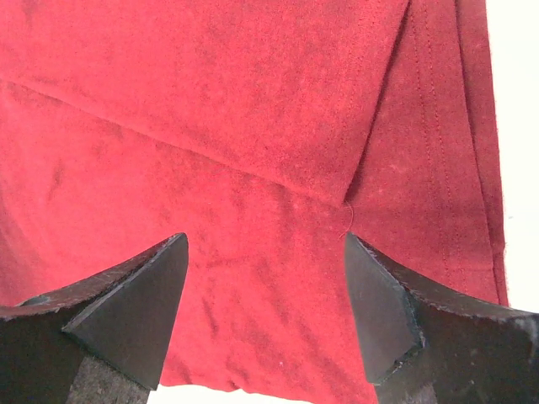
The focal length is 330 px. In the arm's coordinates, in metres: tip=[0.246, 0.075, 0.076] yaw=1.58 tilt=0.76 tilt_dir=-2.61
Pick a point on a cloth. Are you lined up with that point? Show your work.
Cloth: pixel (263, 130)
Where the gripper would land if it went straight down: (315, 207)
Error right in the picture ≈ -0.037 m
Error up in the picture ≈ 0.047 m
Picture right, in the arm's axes = (cos(yaw), sin(yaw)) = (cos(1.58), sin(1.58)) = (-0.009, 1.000)
Picture up, in the arm's axes = (-sin(yaw), cos(yaw)) = (-1.000, -0.009)
Move = error right × picture right + error up × picture up = -0.037 × (-0.009, 1.000) + 0.047 × (-1.000, -0.009) = (-0.047, -0.037) m
Goal = tip + move = (0.246, 0.075) + (-0.047, -0.037) = (0.199, 0.038) m
Length of the move = √((-0.047)² + (-0.037)²) = 0.060 m
Lined up (within 0.02 m)? 0.060 ≥ 0.02, so no
